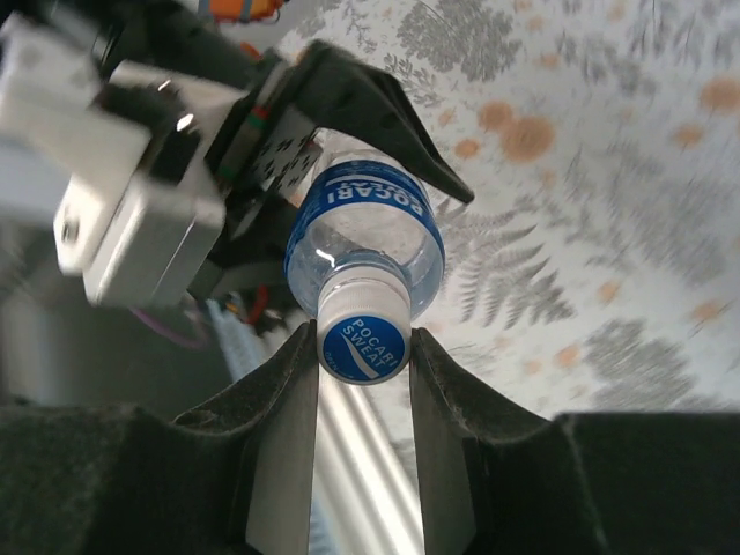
How far apart are the blue label at (363, 347) and the white cap at (363, 318) in real space, point to point? Spell it out. Answer: One centimetre.
Width across the white cap, please. Spell it out. Answer: Three centimetres.
Does a 5 centimetres opening suffice to grasp the blue label at (363, 347) across its width? Answer: Yes.
The white cap — depth? Spell it out. Answer: Thirteen centimetres.
